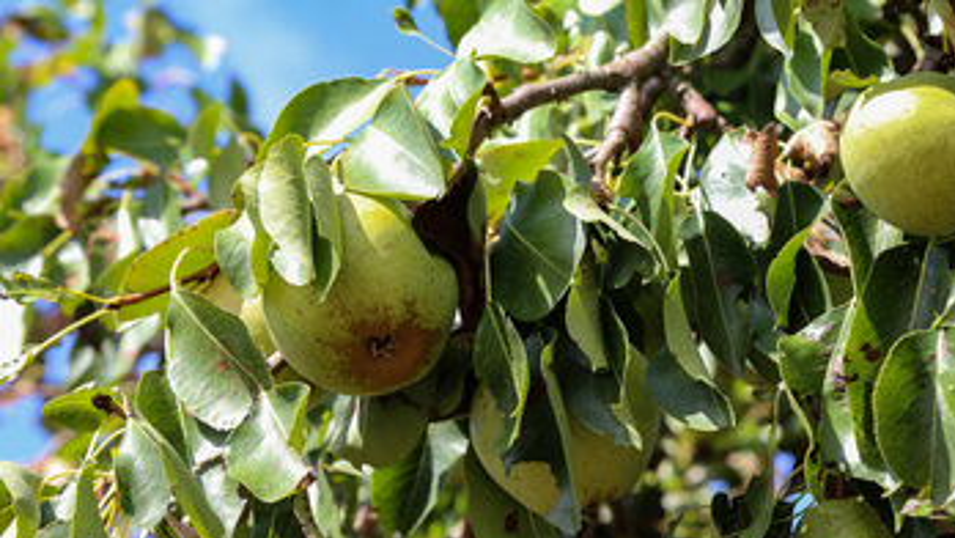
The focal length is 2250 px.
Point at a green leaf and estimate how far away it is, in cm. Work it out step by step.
Position in the image: (926, 418)
Endpoints: (915, 333), (942, 509)
Apparent span = sqrt((942 - 915)^2 + (509 - 333)^2) = 178 px
True span ≈ 6.3 cm
Depth = focal length * true span / apparent span = 2250 * 6.3 / 178 = 79.6 cm
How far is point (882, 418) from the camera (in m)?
0.80
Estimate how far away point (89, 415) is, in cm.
87.9
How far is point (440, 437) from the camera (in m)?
1.00
